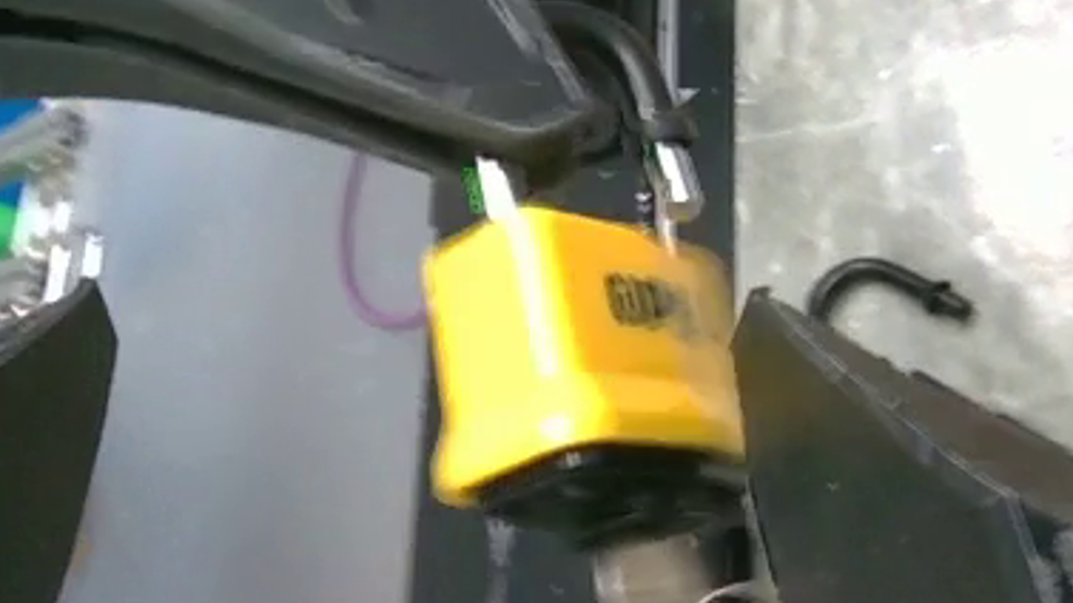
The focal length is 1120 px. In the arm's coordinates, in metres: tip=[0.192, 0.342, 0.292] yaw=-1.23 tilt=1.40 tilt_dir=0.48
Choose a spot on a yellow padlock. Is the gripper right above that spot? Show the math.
Yellow padlock: at (582, 331)
Spot straight below the gripper: (444, 333)
Error right in the image ≈ 0.020 m
Error up in the image ≈ -0.004 m
Image right, in the arm's axes = (cos(yaw), sin(yaw)) = (cos(-1.23), sin(-1.23)) = (0.334, -0.942)
Image up, in the arm's axes = (-sin(yaw), cos(yaw)) = (0.942, 0.334)
Move = error right × image right + error up × image up = 0.020 × (0.334, -0.942) + (-0.004) × (0.942, 0.334) = (0.003, -0.020) m
New position = tip + move = (0.192, 0.342) + (0.003, -0.020) = (0.195, 0.322) m
Distance to move = √(0.003² + (-0.020)²) = 0.02022 m
Lined up (within 0.02 m)? 0.02022 ≥ 0.02, so no
